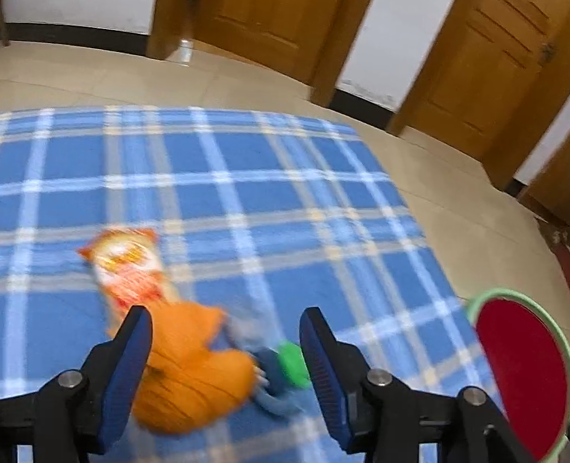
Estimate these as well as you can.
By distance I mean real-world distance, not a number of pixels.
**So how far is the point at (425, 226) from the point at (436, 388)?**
47.7 inches

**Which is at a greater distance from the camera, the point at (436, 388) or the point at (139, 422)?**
the point at (436, 388)

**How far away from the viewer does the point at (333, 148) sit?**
13.8 inches

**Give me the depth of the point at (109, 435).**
2.4 inches

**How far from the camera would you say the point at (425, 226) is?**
51.7 inches

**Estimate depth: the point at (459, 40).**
57.5 inches

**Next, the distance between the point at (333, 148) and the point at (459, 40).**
68.5 inches

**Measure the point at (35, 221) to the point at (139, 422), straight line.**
5.8 inches

